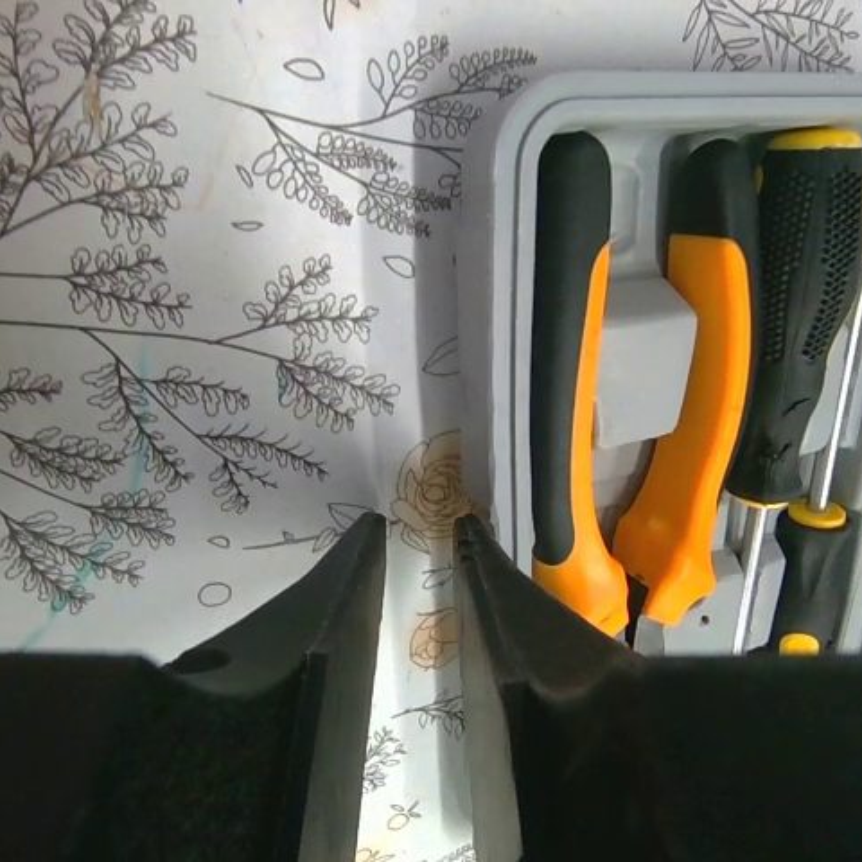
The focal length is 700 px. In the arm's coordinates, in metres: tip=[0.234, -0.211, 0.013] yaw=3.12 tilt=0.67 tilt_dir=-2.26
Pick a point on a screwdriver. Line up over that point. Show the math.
Screwdriver: at (807, 270)
Where the gripper would land: (408, 519)
Offset right in the image ≈ 0.078 m
Offset up in the image ≈ 0.053 m
Image right, in the arm's axes = (cos(yaw), sin(yaw)) = (cos(3.12), sin(3.12)) = (-1.000, 0.022)
Image up, in the arm's axes = (-sin(yaw), cos(yaw)) = (-0.022, -1.000)
Move = offset right × image right + offset up × image up = 0.078 × (-1.000, 0.022) + 0.053 × (-0.022, -1.000) = (-0.079, -0.051) m
New position = tip + move = (0.234, -0.211) + (-0.079, -0.051) = (0.155, -0.262) m
Distance to move = √((-0.079)² + (-0.051)²) = 0.094 m
Already lined up (within 0.02 m)? 0.094 ≥ 0.02, so no
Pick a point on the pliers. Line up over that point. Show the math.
Pliers: at (573, 413)
Where the gripper would land: (408, 519)
Offset right in the image ≈ 0.024 m
Offset up in the image ≈ 0.029 m
Image right, in the arm's axes = (cos(yaw), sin(yaw)) = (cos(3.12), sin(3.12)) = (-1.000, 0.022)
Image up, in the arm's axes = (-sin(yaw), cos(yaw)) = (-0.022, -1.000)
Move = offset right × image right + offset up × image up = 0.024 × (-1.000, 0.022) + 0.029 × (-0.022, -1.000) = (-0.025, -0.028) m
New position = tip + move = (0.234, -0.211) + (-0.025, -0.028) = (0.209, -0.239) m
Distance to move = √((-0.025)² + (-0.028)²) = 0.038 m
Already lined up (within 0.02 m)? 0.038 ≥ 0.02, so no
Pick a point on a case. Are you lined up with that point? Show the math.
Case: at (717, 101)
Where the gripper would land: (408, 519)
Offset right in the image ≈ 0.052 m
Offset up in the image ≈ 0.083 m
Image right, in the arm's axes = (cos(yaw), sin(yaw)) = (cos(3.12), sin(3.12)) = (-1.000, 0.022)
Image up, in the arm's axes = (-sin(yaw), cos(yaw)) = (-0.022, -1.000)
Move = offset right × image right + offset up × image up = 0.052 × (-1.000, 0.022) + 0.083 × (-0.022, -1.000) = (-0.054, -0.082) m
New position = tip + move = (0.234, -0.211) + (-0.054, -0.082) = (0.180, -0.293) m
Distance to move = √((-0.054)² + (-0.082)²) = 0.098 m
Lined up (within 0.02 m)? 0.098 ≥ 0.02, so no
